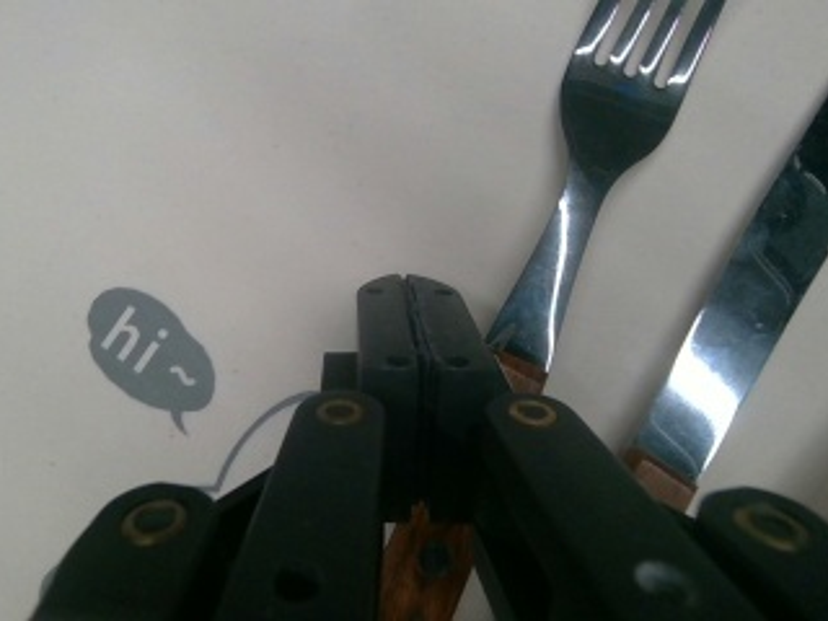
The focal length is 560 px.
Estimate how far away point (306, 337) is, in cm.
11.2
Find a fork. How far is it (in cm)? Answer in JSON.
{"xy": [619, 107], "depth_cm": 11.5}
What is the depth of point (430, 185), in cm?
11.6
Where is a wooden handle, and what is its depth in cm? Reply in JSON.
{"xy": [658, 474], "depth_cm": 9.5}
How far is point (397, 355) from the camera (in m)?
0.08
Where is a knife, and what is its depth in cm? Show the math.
Position in the image: (800, 218)
Edges: (743, 233), (815, 274)
Apparent size = sqrt((815 - 743)**2 + (274 - 233)**2) = 83 px
True size ~ 1.5 cm
Depth = focal length * true size / apparent size = 560 * 1.5 / 83 = 10.1 cm
